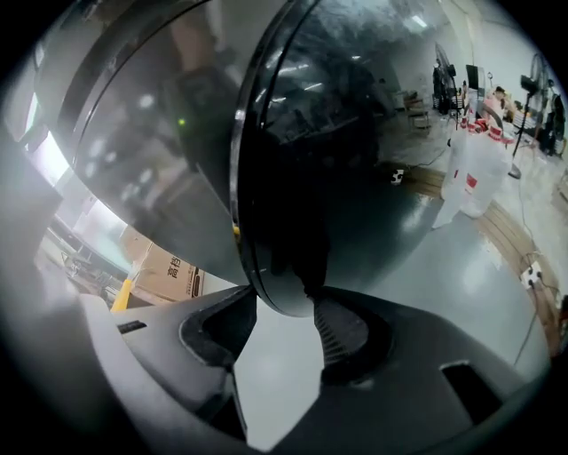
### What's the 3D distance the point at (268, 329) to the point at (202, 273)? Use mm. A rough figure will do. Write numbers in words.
seven hundred sixty-five millimetres

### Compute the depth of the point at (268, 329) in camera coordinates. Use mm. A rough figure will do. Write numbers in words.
five hundred sixty-two millimetres

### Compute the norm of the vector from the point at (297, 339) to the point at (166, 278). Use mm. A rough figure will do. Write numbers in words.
eight hundred sixty-nine millimetres

